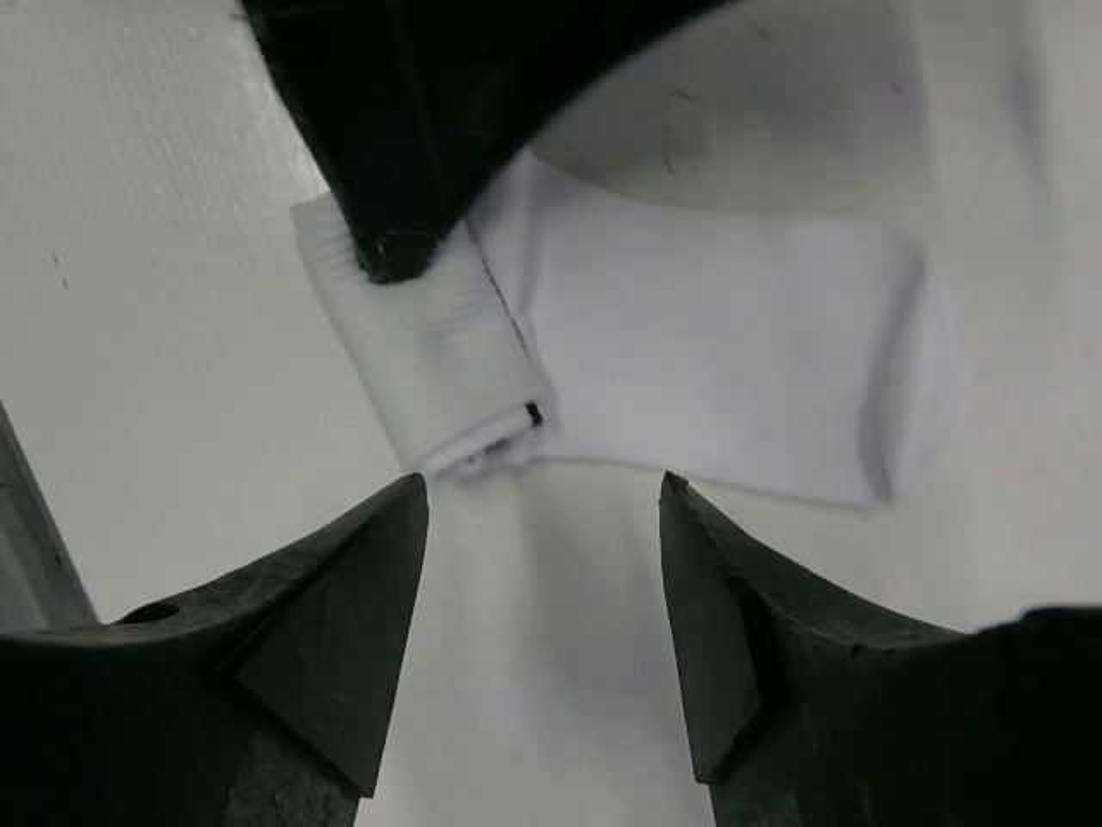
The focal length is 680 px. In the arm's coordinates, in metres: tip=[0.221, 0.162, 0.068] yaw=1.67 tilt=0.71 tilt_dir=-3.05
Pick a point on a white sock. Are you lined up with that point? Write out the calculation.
White sock: at (751, 352)
Going straight down, the gripper lands at: (548, 437)
Offset right in the picture ≈ 0.061 m
Offset up in the picture ≈ 0.026 m
Picture right, in the arm's axes = (cos(yaw), sin(yaw)) = (cos(1.67), sin(1.67)) = (-0.099, 0.995)
Picture up, in the arm's axes = (-sin(yaw), cos(yaw)) = (-0.995, -0.099)
Move = offset right × picture right + offset up × picture up = 0.061 × (-0.099, 0.995) + 0.026 × (-0.995, -0.099) = (-0.032, 0.058) m
New position = tip + move = (0.221, 0.162) + (-0.032, 0.058) = (0.189, 0.220) m
Length of the move = √((-0.032)² + 0.058²) = 0.066 m
Lined up (within 0.02 m)? 0.066 ≥ 0.02, so no
